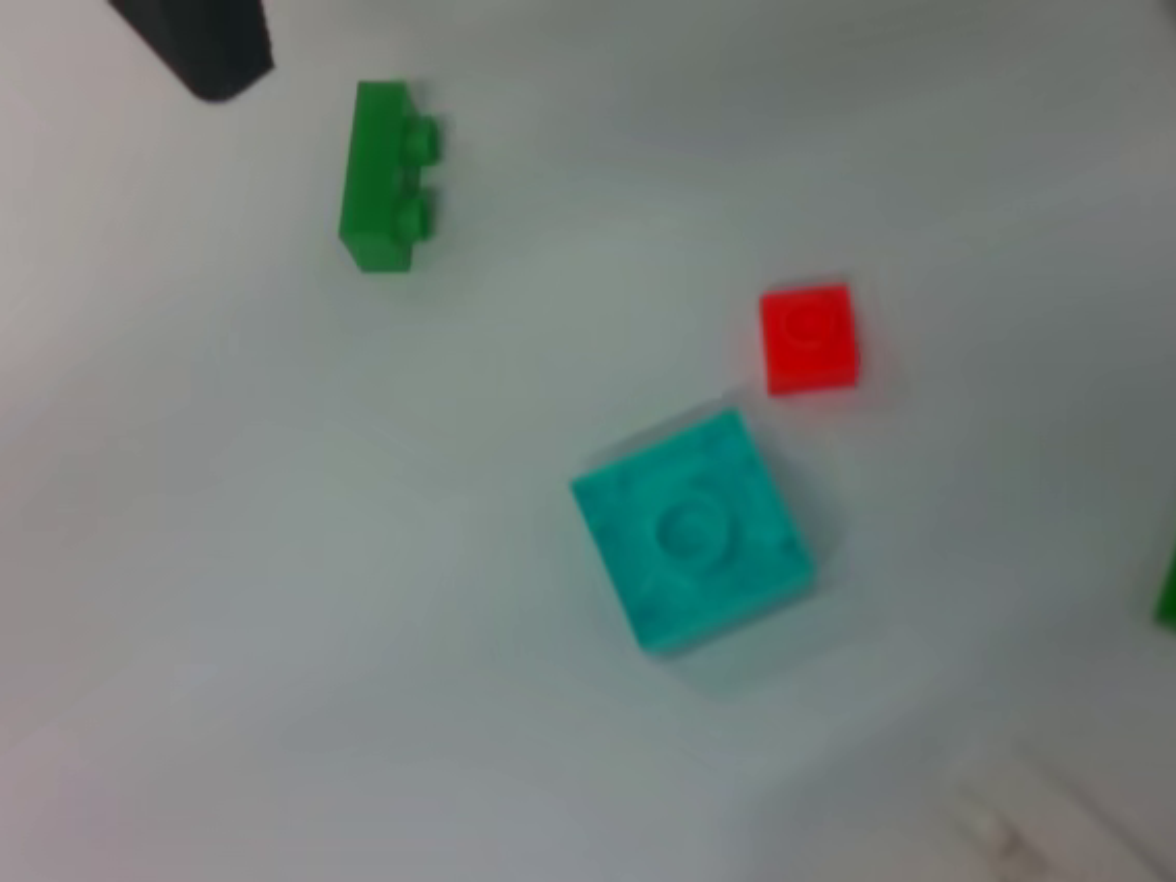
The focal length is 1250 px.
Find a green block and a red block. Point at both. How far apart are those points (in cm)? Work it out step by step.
Green block: pixel (397, 140), depth: about 24.0 cm
Red block: pixel (812, 351), depth: about 22.2 cm
Gap in the image plane: about 8.7 cm
Depth gap = 24.0 - 22.2 = 1.8 cm
Straight-line distance = sqrt(gap in the image plane^2 + depth gap^2) = sqrt(8.7^2 + 1.8^2) = 8.9 cm
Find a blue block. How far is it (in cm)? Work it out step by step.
Pixel: (702, 548)
Edge pixels: (653, 444), (734, 621)
Span in the image = sqrt((734 - 653)^2 + (621 - 444)^2) = 195 px
True span: about 3.4 cm
Distance = focal length * true span / span in the image = 1250 * 3.4 / 195 = 21.8 cm
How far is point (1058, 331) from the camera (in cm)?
22.5
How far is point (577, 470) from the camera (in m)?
0.231
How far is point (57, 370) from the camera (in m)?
0.254
